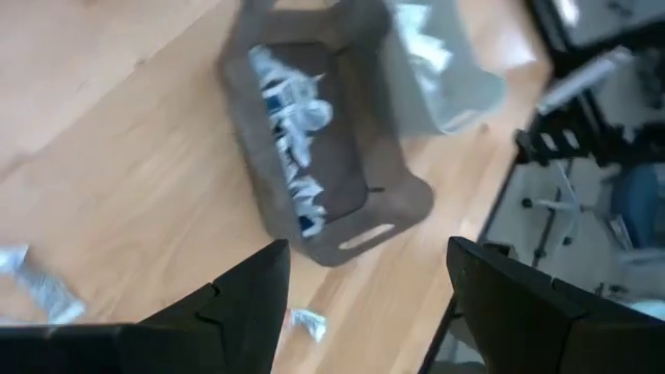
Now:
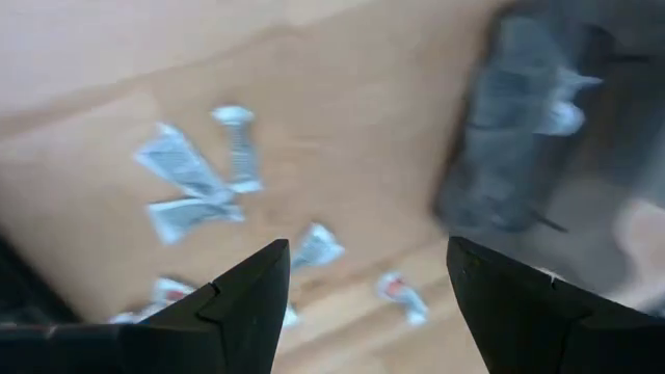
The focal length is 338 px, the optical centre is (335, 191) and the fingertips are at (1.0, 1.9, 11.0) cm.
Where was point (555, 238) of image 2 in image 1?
[388, 199]
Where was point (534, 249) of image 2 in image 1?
[377, 211]
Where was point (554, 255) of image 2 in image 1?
[393, 209]
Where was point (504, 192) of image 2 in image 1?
[318, 186]
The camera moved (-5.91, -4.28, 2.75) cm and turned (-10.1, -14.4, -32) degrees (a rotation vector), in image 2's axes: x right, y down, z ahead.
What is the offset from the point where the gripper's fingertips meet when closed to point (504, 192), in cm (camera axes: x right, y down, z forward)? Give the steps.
In image 1: (318, 186)
Lens distortion: small
Without the rotation = (318, 186) rotated by (10.1, 14.4, 32) degrees = (422, 143)
Disparity in x = 422 - 504 = -82 px
Pixels from centre = 422 - 335 = 87 px
Depth = (focal length * move right - pixels from centre * move ahead) / disparity = (338 * (-5.91) - 87 * 2.75) / (-82) = (-1997.58 - 239.25) / (-82) = -2236.83 / (-82) = 27.3 cm
Right of the camera ~ 13.8 cm
Down from the camera ~ 0.1 cm
Offset = (right, down, depth) - fingertips = (13.8, 0.1, 27.3) - (1.0, 1.9, 11.0) = (12.8, -1.8, 16.3) cm
Would the fingertips close on that exact spot? no
